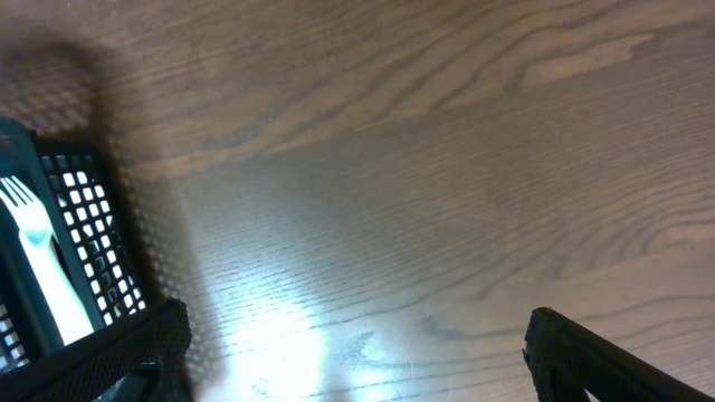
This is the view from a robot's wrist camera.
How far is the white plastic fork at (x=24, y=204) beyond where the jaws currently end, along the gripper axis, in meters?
0.18
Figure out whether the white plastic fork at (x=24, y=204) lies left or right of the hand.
left
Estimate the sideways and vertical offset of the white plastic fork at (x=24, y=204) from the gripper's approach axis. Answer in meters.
left 0.26; down 0.05
